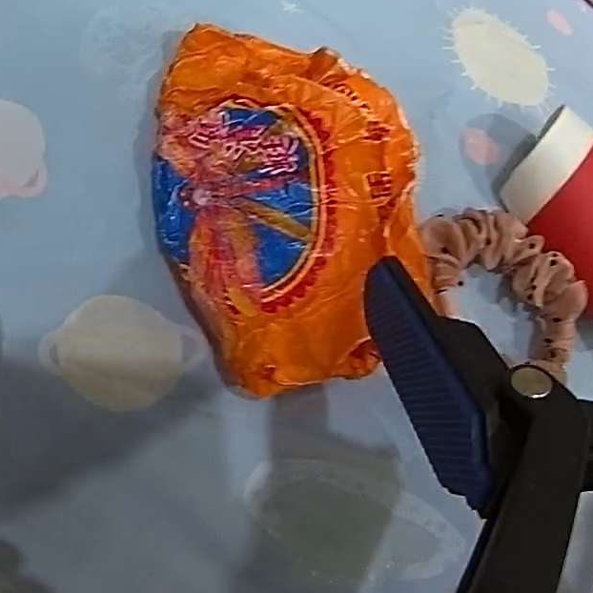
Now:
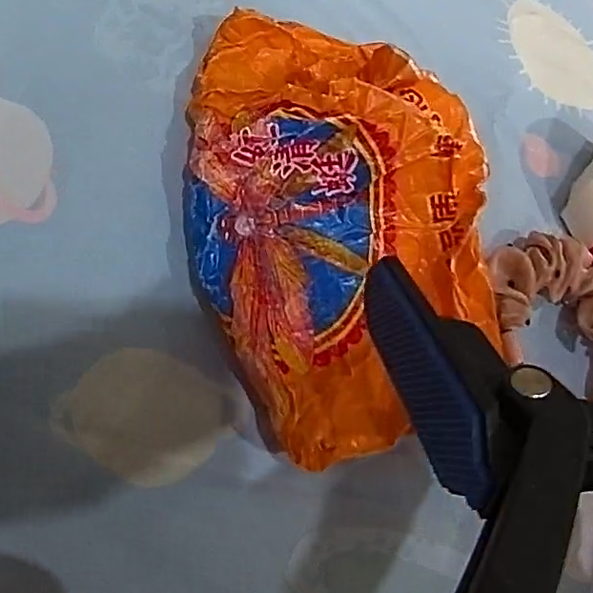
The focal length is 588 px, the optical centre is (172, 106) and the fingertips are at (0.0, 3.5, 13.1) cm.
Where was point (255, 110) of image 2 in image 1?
[210, 102]
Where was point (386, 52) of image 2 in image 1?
[321, 54]
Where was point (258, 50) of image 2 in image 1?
[217, 57]
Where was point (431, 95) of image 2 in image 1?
[362, 88]
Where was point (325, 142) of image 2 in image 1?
[268, 127]
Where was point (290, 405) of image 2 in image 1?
[235, 335]
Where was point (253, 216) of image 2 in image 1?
[209, 189]
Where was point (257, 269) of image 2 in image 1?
[212, 232]
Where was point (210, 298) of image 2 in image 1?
[170, 252]
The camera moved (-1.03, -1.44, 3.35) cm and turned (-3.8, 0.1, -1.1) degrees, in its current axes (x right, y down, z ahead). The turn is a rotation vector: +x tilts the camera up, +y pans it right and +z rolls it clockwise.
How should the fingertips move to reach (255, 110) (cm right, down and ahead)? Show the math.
Match in image 1: (210, 102)
Lens distortion: small
Without the rotation = (210, 102) rotated by (3.8, -0.1, 1.1) degrees = (210, 64)
Shift in y = 64 - 110 = -46 px
Pixels from centre = 64 - 106 = -42 px
Depth = (focal length * move down - pixels from centre * move ahead) / shift = (588 * (-1.44) - (-42) * 3.35) / (-46) = (-846.72 - (-140.7)) / (-46) = -706.02 / (-46) = 15.3 cm
Right of the camera = (x - centre x) * depth / focal length = (255 - 172) * 15.3 / 588 = 2.2 cm
Down from the camera = (y - centre y) * depth / focal length = (110 - 106) * 15.3 / 588 = 0.1 cm
From the fingertips = (right, down, depth) - fingertips = (2.2, 0.1, 15.3) - (0.0, 3.5, 13.1) = (2.2, -3.4, 2.2) cm
Between the fingers? no
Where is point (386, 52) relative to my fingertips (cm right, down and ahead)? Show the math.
Match in image 1: (321, 54)
Lens distortion: too large to triangulate
Estimated depth: about 16.2 cm
Right of the camera: about 6.2 cm
Down from the camera: about -1.5 cm
From the fingertips = (right, down, depth) - fingertips = (6.2, -1.5, 16.2) - (0.0, 3.5, 13.1) = (6.2, -5.0, 3.1) cm
Between the fingers? no
